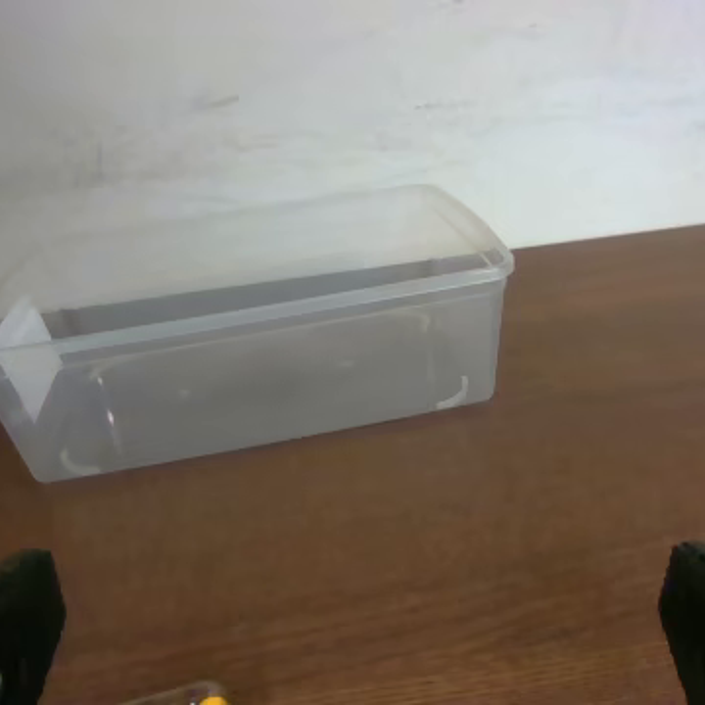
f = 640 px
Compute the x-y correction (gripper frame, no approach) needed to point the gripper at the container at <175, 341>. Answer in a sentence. To line the gripper up with the container at <175, 341> in its own frame, it should move 10.0 cm to the left and 7.0 cm down.
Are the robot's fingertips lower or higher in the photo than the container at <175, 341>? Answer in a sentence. In the photo, the robot's fingertips appear lower than the container at <175, 341>.
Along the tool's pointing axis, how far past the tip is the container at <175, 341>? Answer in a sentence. To be level with the container at <175, 341>, the gripper must still advance 23.4 cm.
